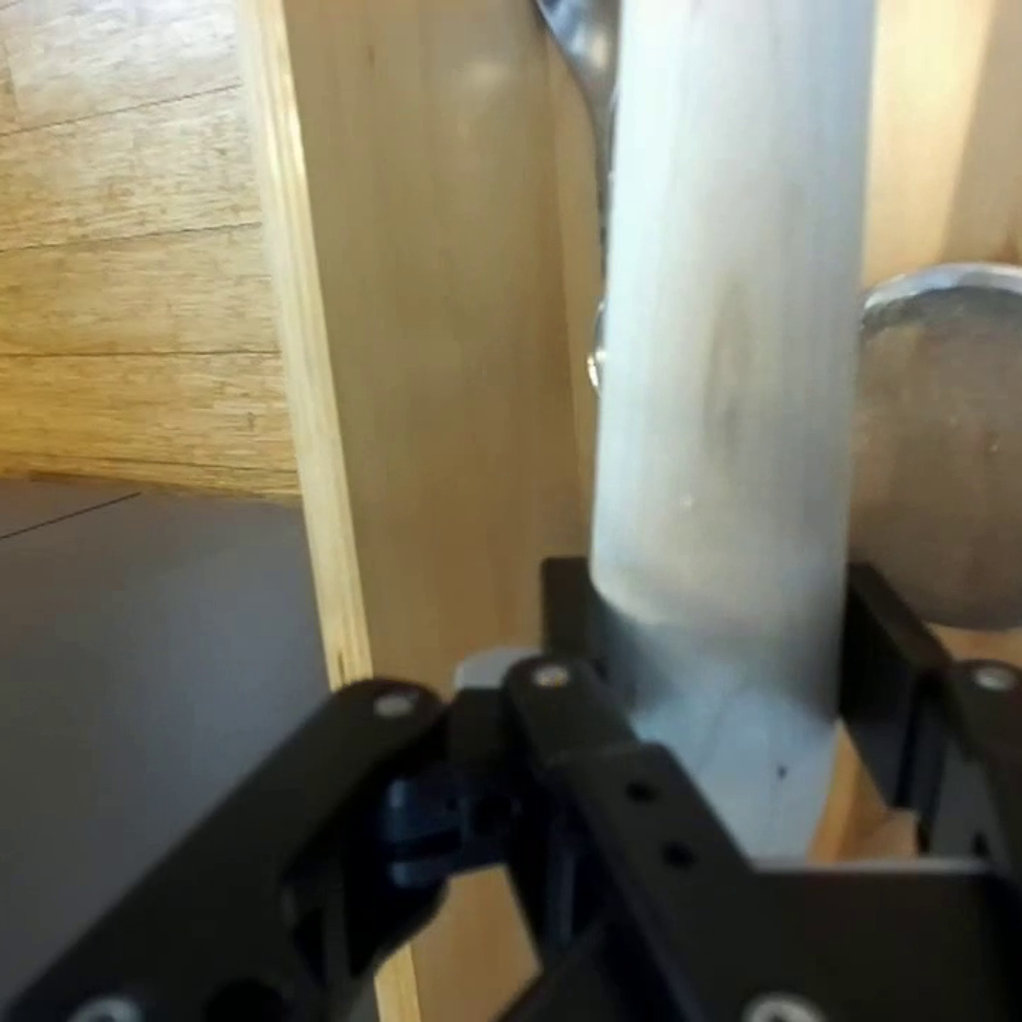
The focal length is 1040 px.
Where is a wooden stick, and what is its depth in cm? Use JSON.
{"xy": [720, 513], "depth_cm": 14.8}
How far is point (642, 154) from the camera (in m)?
0.146
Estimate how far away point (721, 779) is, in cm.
15.4
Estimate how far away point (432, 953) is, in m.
0.236
